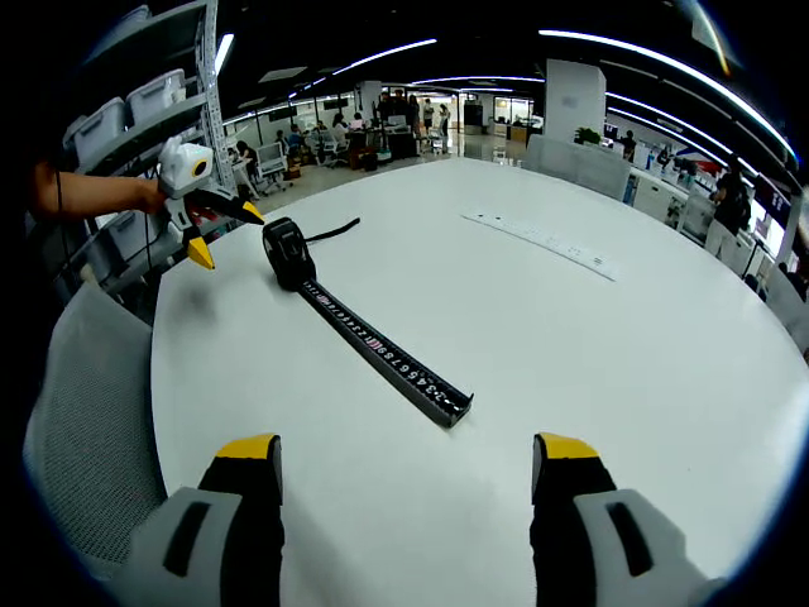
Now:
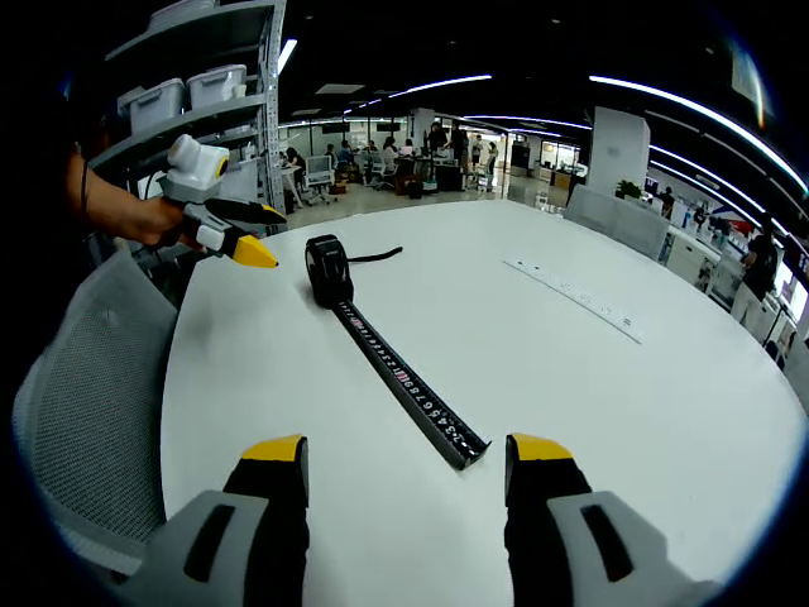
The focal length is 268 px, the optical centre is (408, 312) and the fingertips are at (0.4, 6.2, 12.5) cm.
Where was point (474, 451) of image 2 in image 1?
[459, 407]
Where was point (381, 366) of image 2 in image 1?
[352, 338]
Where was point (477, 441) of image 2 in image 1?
[459, 397]
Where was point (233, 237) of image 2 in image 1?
[188, 239]
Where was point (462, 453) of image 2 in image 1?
[446, 410]
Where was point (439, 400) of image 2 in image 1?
[415, 361]
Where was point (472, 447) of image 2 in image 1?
[455, 402]
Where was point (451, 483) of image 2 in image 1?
[440, 442]
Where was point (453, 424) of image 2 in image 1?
[432, 383]
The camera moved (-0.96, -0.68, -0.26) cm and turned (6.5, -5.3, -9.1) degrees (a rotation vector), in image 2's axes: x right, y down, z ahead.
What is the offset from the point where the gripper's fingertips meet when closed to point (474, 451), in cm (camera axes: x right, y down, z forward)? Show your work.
Match in image 1: (459, 407)
Lens distortion: too large to triangulate
Depth by eye ≈ 17.4 cm
Right of the camera ≈ 4.9 cm
Down from the camera ≈ 10.3 cm
From the fingertips = (right, down, depth) - fingertips = (4.9, 10.3, 17.4) - (0.4, 6.2, 12.5) = (4.5, 4.1, 4.9) cm
Between the fingers? no
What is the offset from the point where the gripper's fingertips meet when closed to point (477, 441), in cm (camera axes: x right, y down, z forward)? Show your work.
Match in image 1: (459, 397)
Lens distortion: too large to triangulate
Depth by eye ≈ 18.0 cm
Right of the camera ≈ 5.1 cm
Down from the camera ≈ 9.8 cm
From the fingertips = (right, down, depth) - fingertips = (5.1, 9.8, 18.0) - (0.4, 6.2, 12.5) = (4.7, 3.6, 5.5) cm
Between the fingers? no
